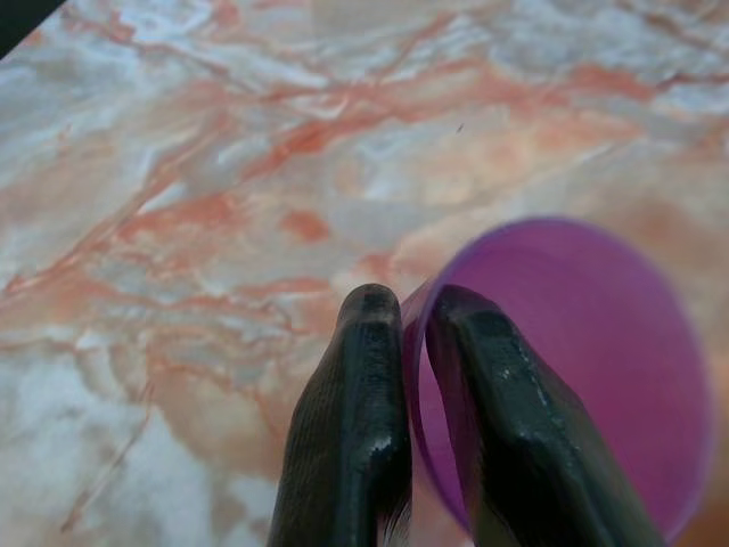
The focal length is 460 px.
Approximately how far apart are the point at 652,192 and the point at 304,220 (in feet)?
0.67

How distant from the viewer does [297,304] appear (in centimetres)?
21.5

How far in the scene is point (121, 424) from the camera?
179 millimetres

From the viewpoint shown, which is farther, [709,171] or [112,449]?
[709,171]

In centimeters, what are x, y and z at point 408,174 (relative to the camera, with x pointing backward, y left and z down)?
(-27.6, -2.6, -5.8)

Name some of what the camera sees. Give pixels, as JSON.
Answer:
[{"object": "translucent purple plastic cup", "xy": [594, 353]}]

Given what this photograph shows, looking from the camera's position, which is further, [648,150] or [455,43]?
[455,43]

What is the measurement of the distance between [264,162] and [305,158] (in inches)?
0.98

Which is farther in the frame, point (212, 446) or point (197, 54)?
point (197, 54)

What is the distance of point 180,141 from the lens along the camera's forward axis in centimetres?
29.3

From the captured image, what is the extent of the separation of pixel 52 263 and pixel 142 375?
8.8cm

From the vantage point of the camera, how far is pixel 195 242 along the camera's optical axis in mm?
239

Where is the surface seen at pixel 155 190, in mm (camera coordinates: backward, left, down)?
(-264, 120, -47)

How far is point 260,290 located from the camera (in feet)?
0.72

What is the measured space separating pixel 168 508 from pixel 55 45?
0.39m

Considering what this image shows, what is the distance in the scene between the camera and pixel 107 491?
0.538ft

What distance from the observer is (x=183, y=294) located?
0.22 metres

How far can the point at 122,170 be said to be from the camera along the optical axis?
0.28 m
